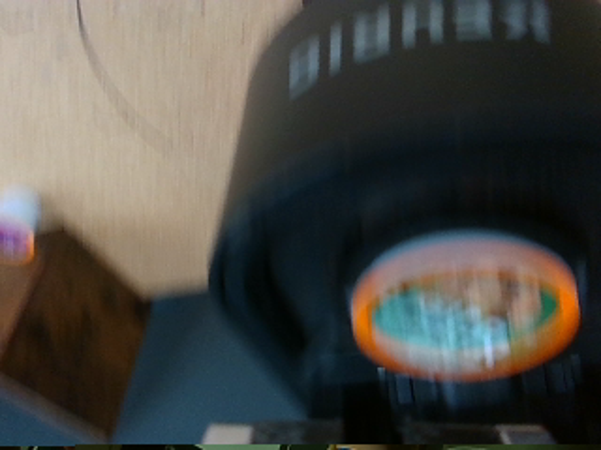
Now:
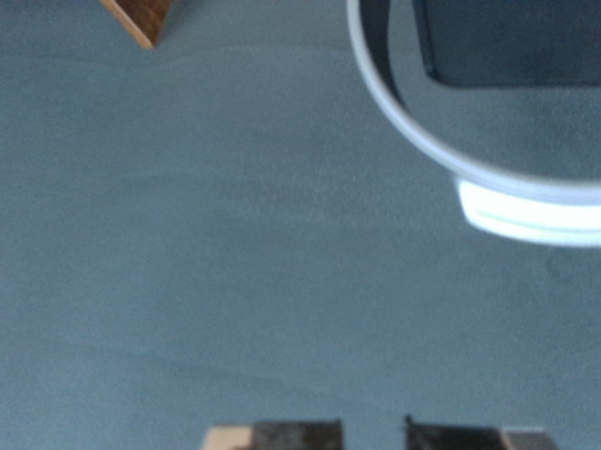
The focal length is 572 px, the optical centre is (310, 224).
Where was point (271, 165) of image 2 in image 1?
out of view
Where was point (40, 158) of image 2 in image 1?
out of view
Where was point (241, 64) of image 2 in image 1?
out of view
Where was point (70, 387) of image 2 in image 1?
out of view
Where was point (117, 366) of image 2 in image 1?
out of view
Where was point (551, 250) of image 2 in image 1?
out of view
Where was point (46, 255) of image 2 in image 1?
out of view
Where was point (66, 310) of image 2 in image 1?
out of view
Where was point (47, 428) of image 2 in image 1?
out of view
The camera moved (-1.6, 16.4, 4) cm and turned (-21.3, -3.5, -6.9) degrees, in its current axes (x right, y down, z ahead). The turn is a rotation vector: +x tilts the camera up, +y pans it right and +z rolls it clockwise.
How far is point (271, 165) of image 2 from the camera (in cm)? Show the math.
In image 1: out of view, so can't triangulate
Depth ≈ 43.3 cm
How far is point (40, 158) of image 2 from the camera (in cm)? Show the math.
In image 1: out of view, so can't triangulate
Depth ≈ 52.0 cm
